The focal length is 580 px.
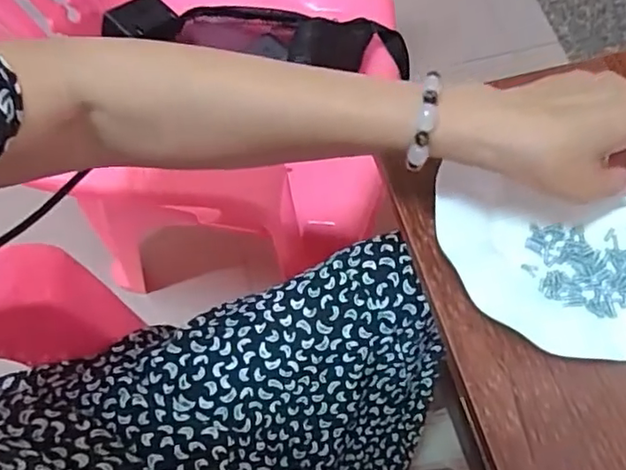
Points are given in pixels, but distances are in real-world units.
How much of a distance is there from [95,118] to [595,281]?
1.034 ft

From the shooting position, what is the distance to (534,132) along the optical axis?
0.311 meters

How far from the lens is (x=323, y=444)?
0.507 meters

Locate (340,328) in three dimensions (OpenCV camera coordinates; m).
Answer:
(0.024, 0.075, 0.468)

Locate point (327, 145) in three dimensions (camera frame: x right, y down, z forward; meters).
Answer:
(0.009, -0.049, 0.326)

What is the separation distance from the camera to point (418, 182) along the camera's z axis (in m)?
0.387

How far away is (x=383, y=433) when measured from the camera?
55.9 cm

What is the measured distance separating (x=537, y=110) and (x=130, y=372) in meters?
0.351

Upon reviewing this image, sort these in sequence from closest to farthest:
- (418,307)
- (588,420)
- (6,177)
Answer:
(6,177), (588,420), (418,307)

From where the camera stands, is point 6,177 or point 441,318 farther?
point 441,318

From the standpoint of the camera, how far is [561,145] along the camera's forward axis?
312mm

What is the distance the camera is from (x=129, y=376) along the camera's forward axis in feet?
1.507

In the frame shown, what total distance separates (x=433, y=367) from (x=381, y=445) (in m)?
0.093

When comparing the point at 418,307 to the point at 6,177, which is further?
the point at 418,307

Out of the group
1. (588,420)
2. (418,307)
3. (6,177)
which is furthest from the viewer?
(418,307)

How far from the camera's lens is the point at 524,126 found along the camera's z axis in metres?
0.312

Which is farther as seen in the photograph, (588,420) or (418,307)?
(418,307)

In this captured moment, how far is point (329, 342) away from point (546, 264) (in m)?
0.180

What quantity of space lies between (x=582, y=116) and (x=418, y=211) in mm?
119

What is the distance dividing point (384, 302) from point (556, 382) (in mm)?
154

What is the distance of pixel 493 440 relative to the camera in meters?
0.348

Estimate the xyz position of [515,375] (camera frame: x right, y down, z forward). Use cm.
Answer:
(12.7, 8.8, 35.7)

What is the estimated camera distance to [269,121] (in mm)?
309
